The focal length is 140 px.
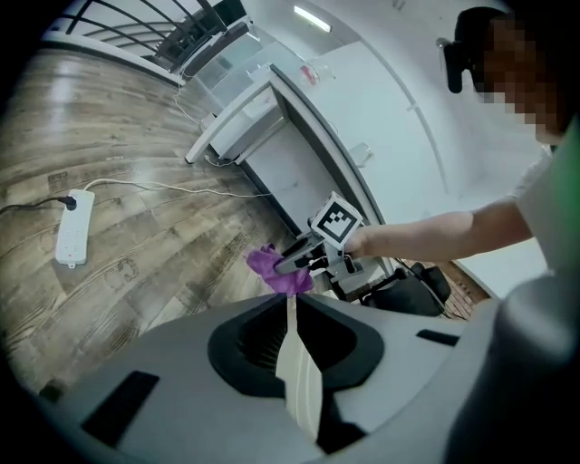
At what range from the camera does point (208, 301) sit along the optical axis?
0.416 meters

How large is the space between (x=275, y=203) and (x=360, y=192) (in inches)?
39.53

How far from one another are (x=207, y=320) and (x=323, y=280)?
5.593 ft

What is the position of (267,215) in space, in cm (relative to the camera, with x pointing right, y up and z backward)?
(-22.1, 11.3, -131.5)

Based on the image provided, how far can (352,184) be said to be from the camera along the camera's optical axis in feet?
2.210

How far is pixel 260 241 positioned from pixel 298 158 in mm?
940

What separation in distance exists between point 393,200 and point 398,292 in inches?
39.70

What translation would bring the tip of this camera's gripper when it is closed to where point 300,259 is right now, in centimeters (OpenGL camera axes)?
(1.0, -0.8, -14.4)

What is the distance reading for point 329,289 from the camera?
1.591 metres

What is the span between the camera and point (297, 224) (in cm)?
160.4

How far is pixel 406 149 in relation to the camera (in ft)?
3.750

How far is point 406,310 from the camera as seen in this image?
0.826 metres

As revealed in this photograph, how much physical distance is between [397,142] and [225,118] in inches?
64.74

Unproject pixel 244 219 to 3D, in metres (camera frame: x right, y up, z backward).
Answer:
(-0.322, 0.049, -0.926)

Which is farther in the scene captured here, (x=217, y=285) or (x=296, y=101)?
(x=296, y=101)

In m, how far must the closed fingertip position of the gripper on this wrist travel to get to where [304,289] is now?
0.192

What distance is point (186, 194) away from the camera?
58.4 centimetres

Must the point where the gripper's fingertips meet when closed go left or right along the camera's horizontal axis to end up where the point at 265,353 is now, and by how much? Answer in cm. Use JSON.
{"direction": "left", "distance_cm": 2.6}

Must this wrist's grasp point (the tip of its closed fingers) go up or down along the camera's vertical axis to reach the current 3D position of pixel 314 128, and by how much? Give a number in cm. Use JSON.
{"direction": "up", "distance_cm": 54.0}

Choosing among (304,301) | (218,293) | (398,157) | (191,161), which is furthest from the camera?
(398,157)

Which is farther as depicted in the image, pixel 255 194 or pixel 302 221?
pixel 302 221

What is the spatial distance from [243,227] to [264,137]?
98.1cm

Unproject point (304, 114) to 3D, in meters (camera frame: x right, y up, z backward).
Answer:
(0.066, 0.554, -0.567)

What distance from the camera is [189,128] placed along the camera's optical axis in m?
0.890

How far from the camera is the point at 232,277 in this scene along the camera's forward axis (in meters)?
0.572

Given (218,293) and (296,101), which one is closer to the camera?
(218,293)

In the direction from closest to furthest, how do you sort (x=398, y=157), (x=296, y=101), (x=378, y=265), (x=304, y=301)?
(x=304, y=301) → (x=296, y=101) → (x=398, y=157) → (x=378, y=265)
